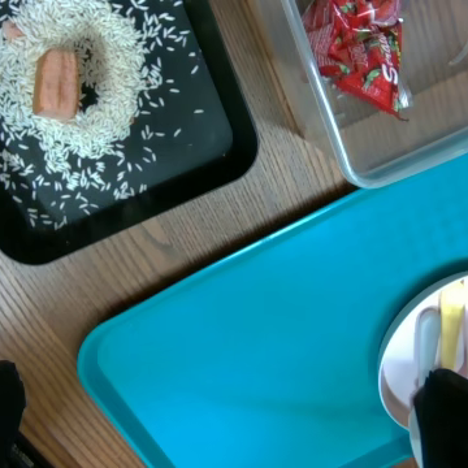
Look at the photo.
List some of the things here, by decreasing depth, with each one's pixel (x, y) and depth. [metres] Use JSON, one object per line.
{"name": "yellow plastic utensil", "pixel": [453, 297], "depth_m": 0.388}
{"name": "red candy wrapper", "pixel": [355, 43], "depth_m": 0.250}

